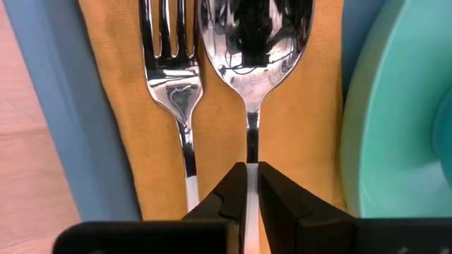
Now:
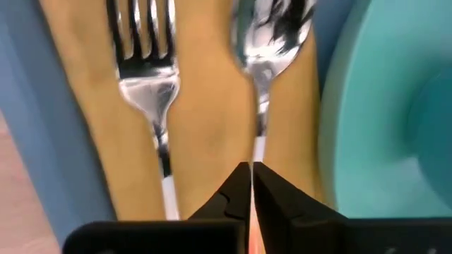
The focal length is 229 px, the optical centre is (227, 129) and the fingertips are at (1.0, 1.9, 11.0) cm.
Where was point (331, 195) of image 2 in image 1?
[354, 198]
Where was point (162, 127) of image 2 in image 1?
[186, 126]
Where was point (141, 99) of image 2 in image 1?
[168, 98]
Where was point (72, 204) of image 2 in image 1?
[101, 197]
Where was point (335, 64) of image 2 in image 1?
[361, 66]
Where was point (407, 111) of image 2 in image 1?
[433, 116]
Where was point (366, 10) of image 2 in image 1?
[400, 10]
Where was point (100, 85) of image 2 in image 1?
[130, 84]
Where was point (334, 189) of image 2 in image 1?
[358, 193]
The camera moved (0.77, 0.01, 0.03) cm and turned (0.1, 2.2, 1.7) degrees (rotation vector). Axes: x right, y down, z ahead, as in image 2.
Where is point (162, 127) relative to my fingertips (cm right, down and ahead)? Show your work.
Same point in image 1: (186, 126)
Lens distortion: small
Without the rotation = (186, 126) rotated by (-0.1, -2.2, -1.7) degrees = (177, 128)
Parallax in x = 177 - 162 = 15 px
Pixels from centre = 177 - 227 = -50 px
Depth = (focal length × move right - pixels from centre × move ahead) / parallax = (229 × 0.77 - (-50) × 0.03) / 15 = (176.33 - (-1.5)) / 15 = 177.83 / 15 = 11.9 cm
Right of the camera = (x - centre x) × depth / focal length = (162 - 227) × 11.9 / 229 = -3.4 cm
Down from the camera = (y - centre y) × depth / focal length = (127 - 129) × 11.9 / 229 = -0.1 cm
From the fingertips = (right, down, depth) - fingertips = (-3.4, -0.1, 11.9) - (1.0, 1.9, 11.0) = (-4.4, -2.0, 0.9) cm
Between the fingers? no
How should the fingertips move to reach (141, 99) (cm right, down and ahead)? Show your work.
Same point in image 1: (168, 98)
Lens distortion: small
Without the rotation = (168, 98) rotated by (-0.1, -2.2, -1.7) degrees = (158, 100)
Parallax in x = 158 - 141 = 17 px
Pixels from centre = 158 - 227 = -69 px
Depth = (focal length × move right - pixels from centre × move ahead) / parallax = (229 × 0.77 - (-69) × 0.03) / 17 = (176.33 - (-2.07)) / 17 = 178.4 / 17 = 10.5 cm
Right of the camera = (x - centre x) × depth / focal length = (141 - 227) × 10.5 / 229 = -3.9 cm
Down from the camera = (y - centre y) × depth / focal length = (99 - 129) × 10.5 / 229 = -1.4 cm
From the fingertips = (right, down, depth) - fingertips = (-3.9, -1.4, 10.5) - (1.0, 1.9, 11.0) = (-4.9, -3.3, -0.5) cm
Between the fingers? no
